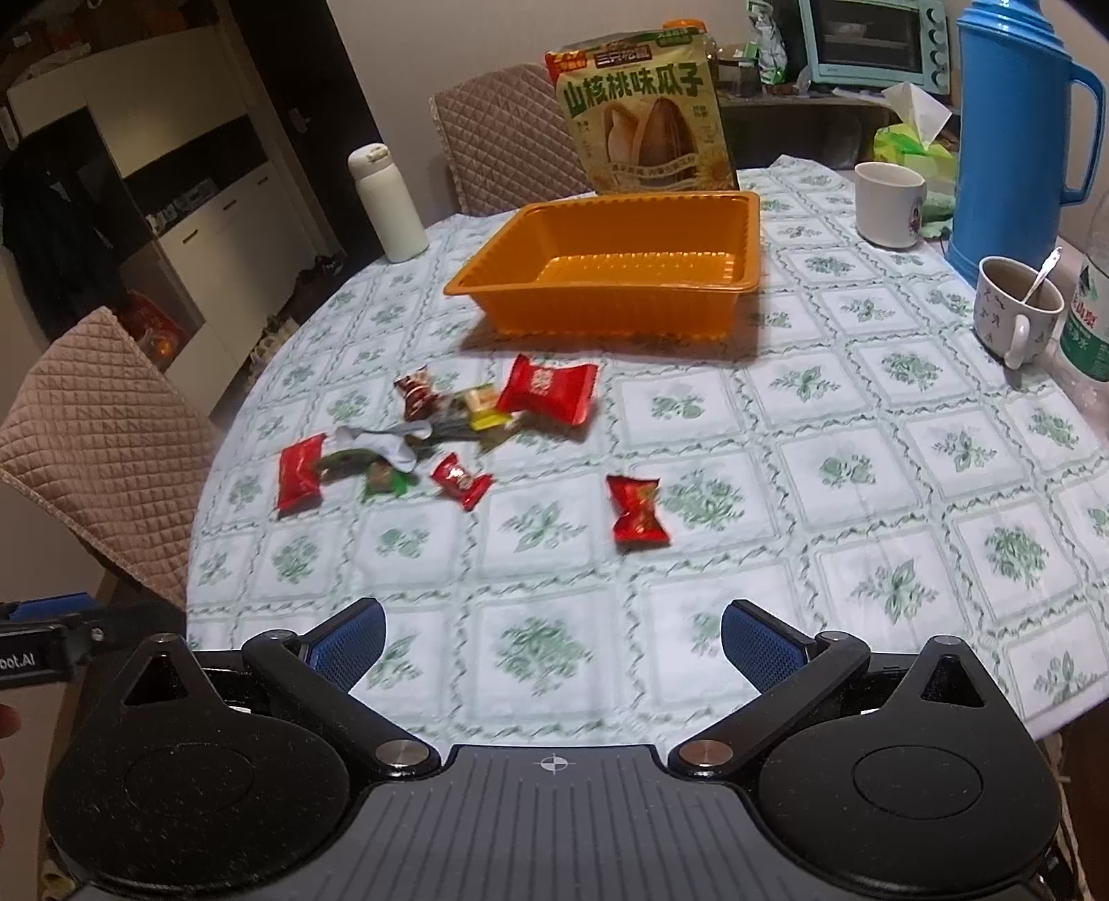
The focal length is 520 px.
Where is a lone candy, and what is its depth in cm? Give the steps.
Location: (636, 510)
Opposite edges: (634, 478), (642, 548)
Size in pixels = √((642 - 634)² + (548 - 478)²) = 70 px
Actual size ≈ 4.3 cm
Distance from the camera = focal length × actual size / size in pixels = 520 × 4.3 / 70 = 31.9 cm
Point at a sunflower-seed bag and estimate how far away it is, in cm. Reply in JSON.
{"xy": [649, 115], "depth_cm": 49.1}
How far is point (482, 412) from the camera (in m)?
0.38
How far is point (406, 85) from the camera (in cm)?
113.4
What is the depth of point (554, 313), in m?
0.45
